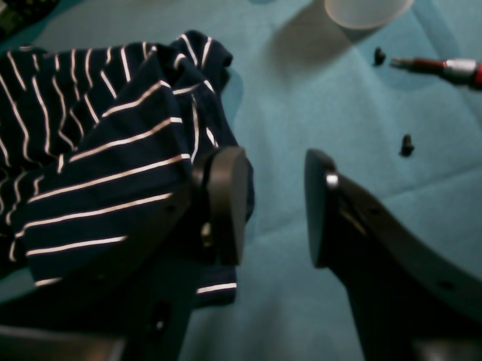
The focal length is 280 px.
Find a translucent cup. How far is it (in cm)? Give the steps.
Location: (358, 14)
Opposite edges: (328, 14), (401, 14)
Size in pixels = 401 - 328 = 73 px
True size ≈ 6.6 cm
Depth = focal length * true size / size in pixels = 280 * 6.6 / 73 = 25.3 cm
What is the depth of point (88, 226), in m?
0.22
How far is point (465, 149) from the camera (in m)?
0.20
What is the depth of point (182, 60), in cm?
23.4
